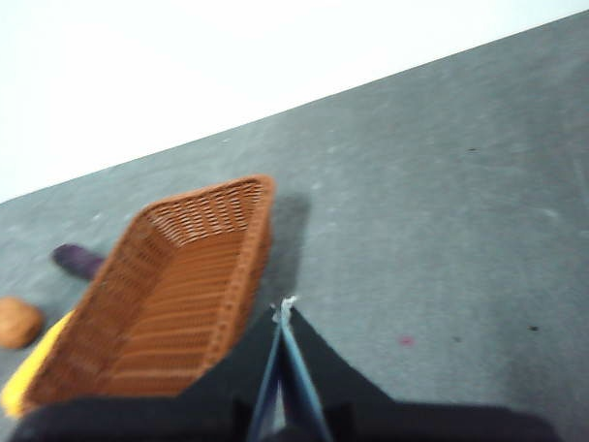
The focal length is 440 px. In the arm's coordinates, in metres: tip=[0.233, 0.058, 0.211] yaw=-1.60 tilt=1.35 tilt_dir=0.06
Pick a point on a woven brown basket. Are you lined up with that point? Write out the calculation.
Woven brown basket: pixel (164, 309)
Where the gripper would land if it went straight down: below the picture
Gap right in the picture ≈ -0.211 m
Gap up in the picture ≈ 0.247 m
Picture right, in the arm's axes = (cos(yaw), sin(yaw)) = (cos(-1.60), sin(-1.60)) = (-0.029, -1.000)
Picture up, in the arm's axes = (-sin(yaw), cos(yaw)) = (1.000, -0.029)
Move = gap right × picture right + gap up × picture up = -0.211 × (-0.029, -1.000) + 0.247 × (1.000, -0.029) = (0.253, 0.204) m
Goal = tip + move = (0.233, 0.058) + (0.253, 0.204) = (0.486, 0.262) m
Distance to move = √(0.253² + 0.204²) = 0.325 m
Lined up (within 0.02 m)? 0.325 ≥ 0.02, so no
